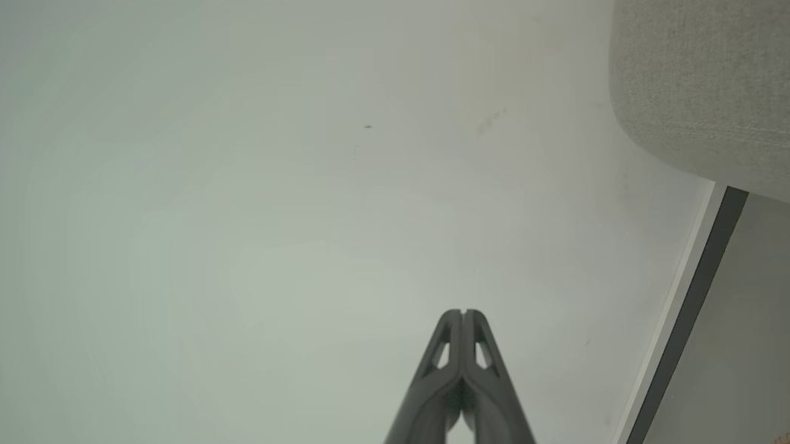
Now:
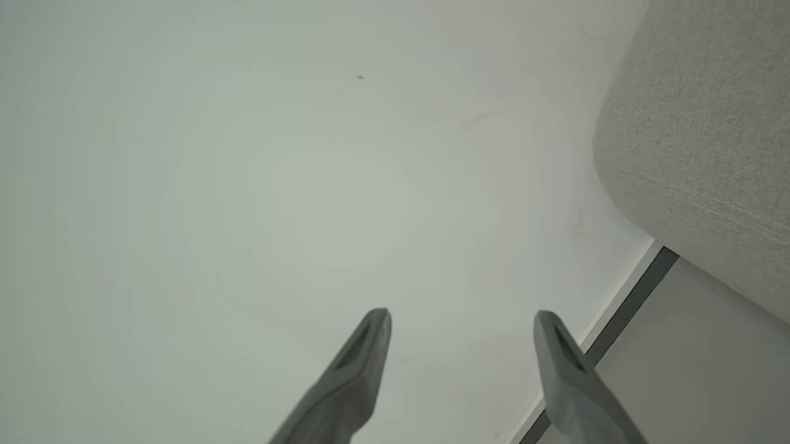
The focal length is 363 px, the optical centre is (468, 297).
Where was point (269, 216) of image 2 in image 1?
[332, 277]
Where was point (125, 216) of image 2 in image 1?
[220, 314]
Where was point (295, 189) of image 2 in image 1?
[346, 248]
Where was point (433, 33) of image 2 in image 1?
[420, 59]
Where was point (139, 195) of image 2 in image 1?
[225, 294]
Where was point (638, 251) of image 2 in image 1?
[701, 198]
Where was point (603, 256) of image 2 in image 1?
[664, 211]
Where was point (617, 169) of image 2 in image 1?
[645, 125]
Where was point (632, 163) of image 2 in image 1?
[657, 114]
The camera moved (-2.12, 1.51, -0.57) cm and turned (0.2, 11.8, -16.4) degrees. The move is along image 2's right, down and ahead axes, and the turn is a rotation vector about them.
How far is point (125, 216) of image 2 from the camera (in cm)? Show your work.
Match in image 1: (220, 314)
Lens distortion: too large to triangulate
Depth ≈ 51.7 cm
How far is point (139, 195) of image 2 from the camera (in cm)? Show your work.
Match in image 1: (225, 294)
Lens distortion: too large to triangulate
Depth ≈ 50.6 cm
